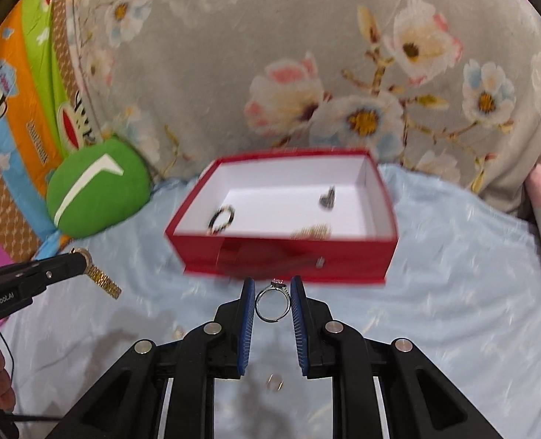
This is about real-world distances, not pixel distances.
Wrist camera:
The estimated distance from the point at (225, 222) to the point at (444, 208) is 448 mm.
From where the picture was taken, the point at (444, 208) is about 362 mm away.
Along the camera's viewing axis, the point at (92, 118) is 521 mm out.
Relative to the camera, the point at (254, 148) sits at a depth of 545 mm.
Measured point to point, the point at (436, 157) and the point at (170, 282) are 613 mm apart.
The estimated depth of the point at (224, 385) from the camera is 204 mm.
